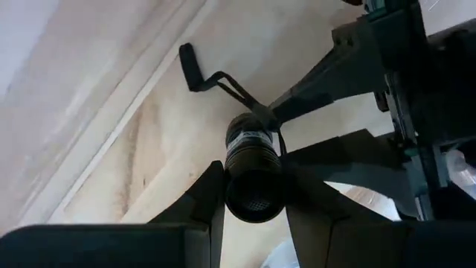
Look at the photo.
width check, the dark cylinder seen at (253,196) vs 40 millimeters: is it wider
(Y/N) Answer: N
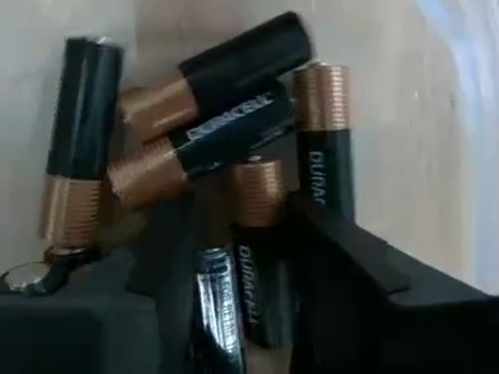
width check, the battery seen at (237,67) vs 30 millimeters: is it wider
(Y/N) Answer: N
